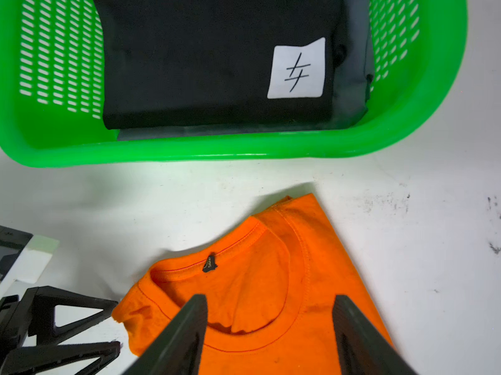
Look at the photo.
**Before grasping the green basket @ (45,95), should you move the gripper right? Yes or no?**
No.

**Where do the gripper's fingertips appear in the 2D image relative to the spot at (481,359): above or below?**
In the 2D image, the gripper's fingertips are above the spot at (481,359).

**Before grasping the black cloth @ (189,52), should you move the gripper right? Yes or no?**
No.

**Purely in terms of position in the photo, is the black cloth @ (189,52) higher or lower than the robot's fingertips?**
In the photo, the black cloth @ (189,52) appears higher than the robot's fingertips.

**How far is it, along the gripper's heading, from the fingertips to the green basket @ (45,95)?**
0.163m ahead.

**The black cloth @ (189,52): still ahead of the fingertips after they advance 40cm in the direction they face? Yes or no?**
No.

